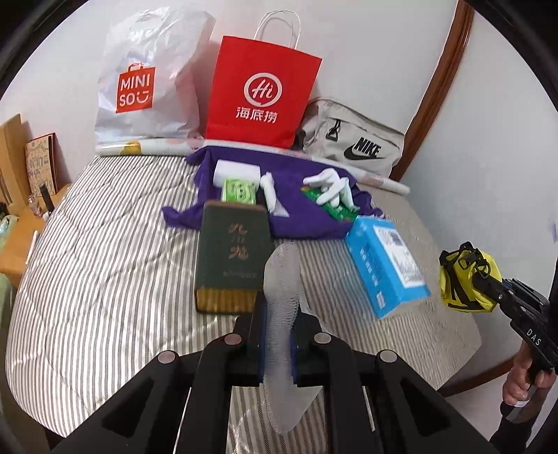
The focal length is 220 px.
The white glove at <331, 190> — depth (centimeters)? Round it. 38
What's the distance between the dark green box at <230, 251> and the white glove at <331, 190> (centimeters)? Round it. 25
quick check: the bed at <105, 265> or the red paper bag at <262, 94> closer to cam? bed
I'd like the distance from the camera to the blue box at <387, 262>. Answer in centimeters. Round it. 27
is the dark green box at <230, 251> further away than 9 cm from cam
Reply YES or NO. YES
